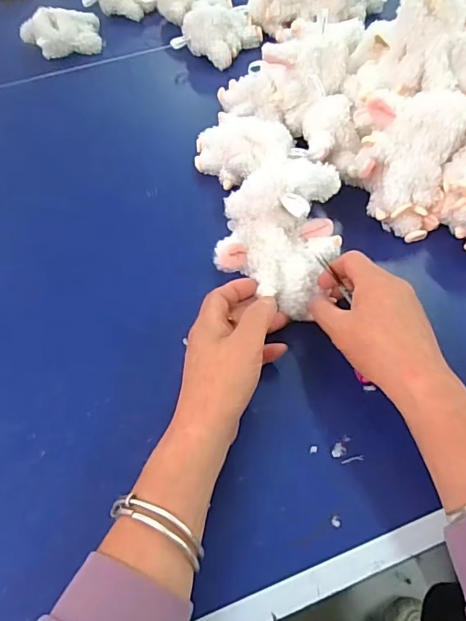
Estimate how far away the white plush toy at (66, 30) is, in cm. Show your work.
Endpoints: (19, 35), (100, 26)
Physical span ≈ 13.1 cm
Span in the image = sqrt((100 - 19)^2 + (35 - 26)^2) = 81 px
Focal length ≈ 470 px
Distance from the camera = focal length * physical span / span in the image = 470 * 13.1 / 81 = 76.0 cm
